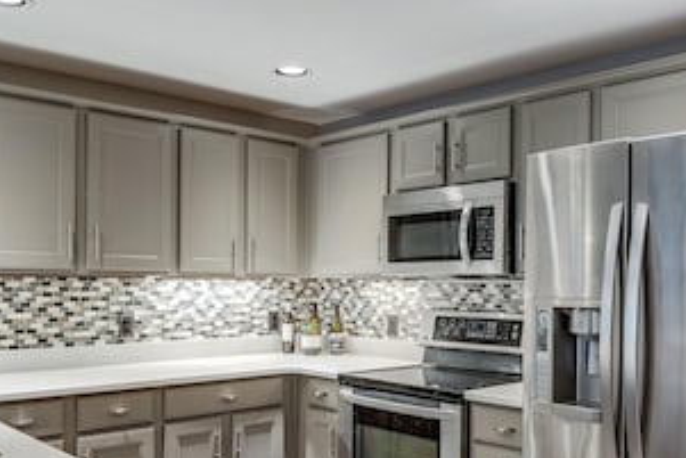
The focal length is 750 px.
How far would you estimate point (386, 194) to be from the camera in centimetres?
385

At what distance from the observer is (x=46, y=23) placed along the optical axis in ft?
9.81

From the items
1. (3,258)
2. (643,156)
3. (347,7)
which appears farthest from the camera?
(3,258)

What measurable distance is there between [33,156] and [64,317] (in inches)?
32.4

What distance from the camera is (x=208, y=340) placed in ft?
13.7

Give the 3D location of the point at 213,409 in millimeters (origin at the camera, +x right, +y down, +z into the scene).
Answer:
(-604, 848, 3475)

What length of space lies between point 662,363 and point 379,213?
6.54 feet

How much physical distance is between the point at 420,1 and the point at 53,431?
218cm

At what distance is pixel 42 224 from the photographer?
11.2 feet

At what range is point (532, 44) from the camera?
311 cm

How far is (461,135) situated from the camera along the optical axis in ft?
11.6

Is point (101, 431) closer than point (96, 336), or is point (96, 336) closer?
point (101, 431)

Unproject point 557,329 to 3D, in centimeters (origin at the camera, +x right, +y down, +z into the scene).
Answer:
(69, 33, 236)

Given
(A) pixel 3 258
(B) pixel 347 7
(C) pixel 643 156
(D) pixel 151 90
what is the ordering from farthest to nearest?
(D) pixel 151 90
(A) pixel 3 258
(B) pixel 347 7
(C) pixel 643 156

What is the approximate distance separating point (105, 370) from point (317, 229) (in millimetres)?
1384

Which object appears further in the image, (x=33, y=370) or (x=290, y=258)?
(x=290, y=258)

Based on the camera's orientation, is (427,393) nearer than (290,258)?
Yes

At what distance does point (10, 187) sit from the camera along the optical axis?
334 centimetres

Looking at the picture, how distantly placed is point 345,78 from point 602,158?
171 centimetres

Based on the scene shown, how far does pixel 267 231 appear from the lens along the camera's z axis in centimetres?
417

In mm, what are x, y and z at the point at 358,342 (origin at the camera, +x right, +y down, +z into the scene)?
(97, 673, 4334)

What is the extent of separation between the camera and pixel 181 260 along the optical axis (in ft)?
12.5

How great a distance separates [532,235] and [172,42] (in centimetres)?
170
